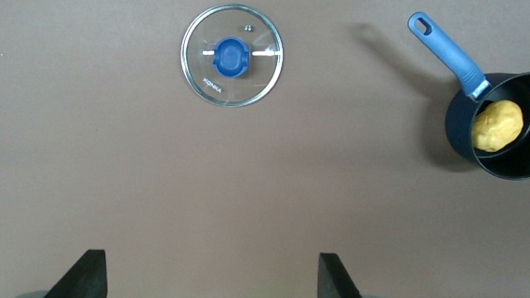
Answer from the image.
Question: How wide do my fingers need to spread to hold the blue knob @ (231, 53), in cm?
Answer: approx. 5.4 cm

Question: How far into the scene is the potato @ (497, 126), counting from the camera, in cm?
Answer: approx. 58.3 cm

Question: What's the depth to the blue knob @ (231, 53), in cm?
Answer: approx. 56.2 cm

